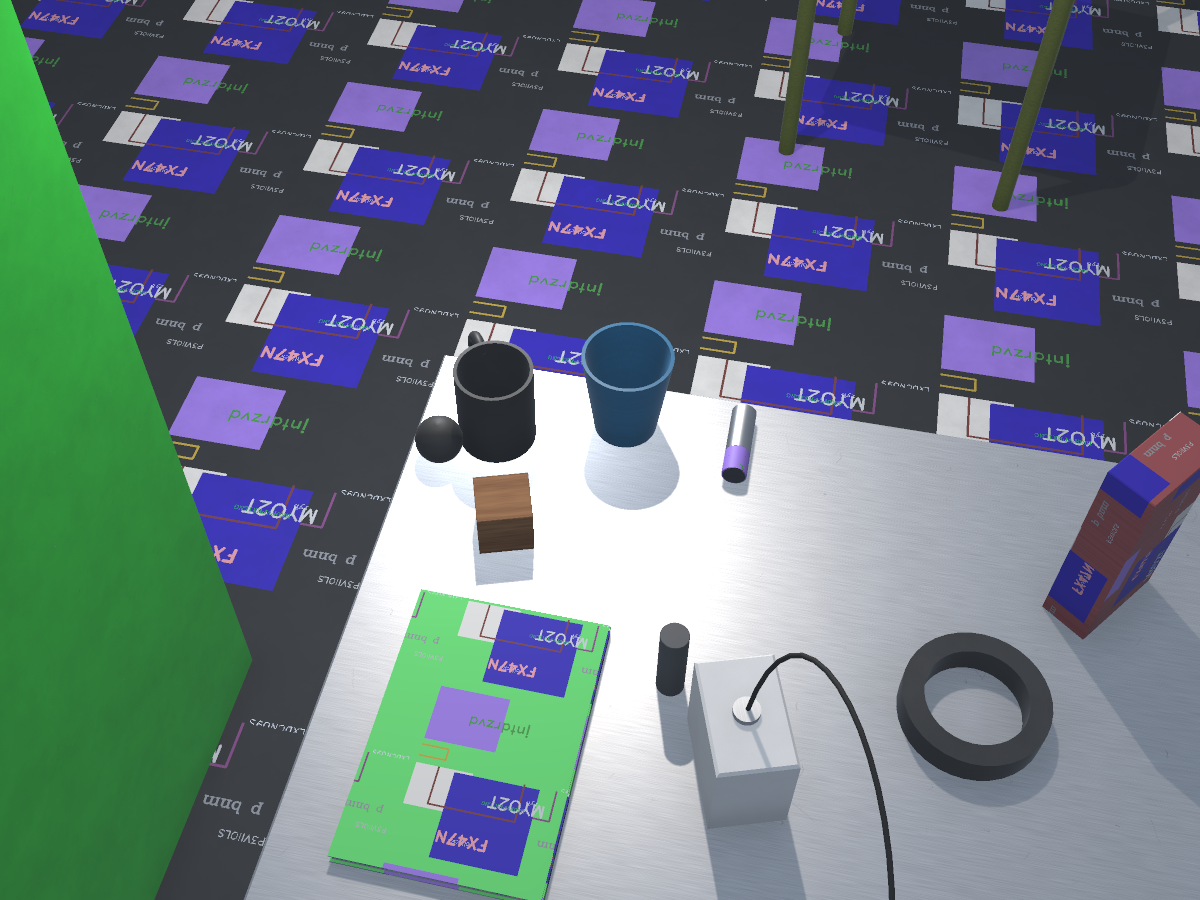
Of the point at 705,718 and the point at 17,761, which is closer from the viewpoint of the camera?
the point at 705,718

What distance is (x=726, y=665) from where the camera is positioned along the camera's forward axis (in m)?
0.952

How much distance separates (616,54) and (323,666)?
136.9 cm

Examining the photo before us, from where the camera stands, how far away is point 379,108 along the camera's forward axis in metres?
2.518

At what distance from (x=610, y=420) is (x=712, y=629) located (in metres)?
0.196

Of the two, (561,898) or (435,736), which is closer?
(561,898)

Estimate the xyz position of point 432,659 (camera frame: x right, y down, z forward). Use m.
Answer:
(-0.125, 0.156, 1.038)

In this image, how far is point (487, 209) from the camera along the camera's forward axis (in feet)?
7.721

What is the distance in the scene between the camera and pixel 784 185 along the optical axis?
2.400 meters

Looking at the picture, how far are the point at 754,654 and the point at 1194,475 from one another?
1.104ft

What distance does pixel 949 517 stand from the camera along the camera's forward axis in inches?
44.76

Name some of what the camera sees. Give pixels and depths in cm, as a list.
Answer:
- cube (503, 513): 108.0 cm
- cylinder (672, 659): 99.0 cm

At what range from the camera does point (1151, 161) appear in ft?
8.038

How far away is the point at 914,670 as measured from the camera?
102.1cm

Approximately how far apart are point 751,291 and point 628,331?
3.669 feet

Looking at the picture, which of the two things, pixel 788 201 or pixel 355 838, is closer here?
pixel 355 838

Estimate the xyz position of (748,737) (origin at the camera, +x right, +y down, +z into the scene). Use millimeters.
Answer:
(98, 190, 919)

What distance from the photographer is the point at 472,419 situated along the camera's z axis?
112.9 cm
